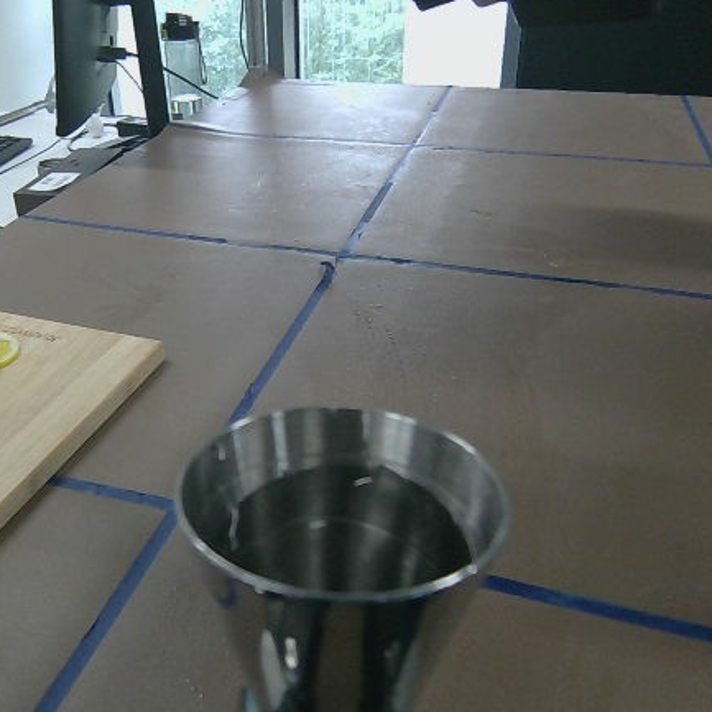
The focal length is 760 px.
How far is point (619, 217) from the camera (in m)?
0.858
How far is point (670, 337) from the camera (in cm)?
63.1
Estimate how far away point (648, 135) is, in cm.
111.8
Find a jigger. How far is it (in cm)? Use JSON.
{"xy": [351, 530], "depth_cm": 21.6}
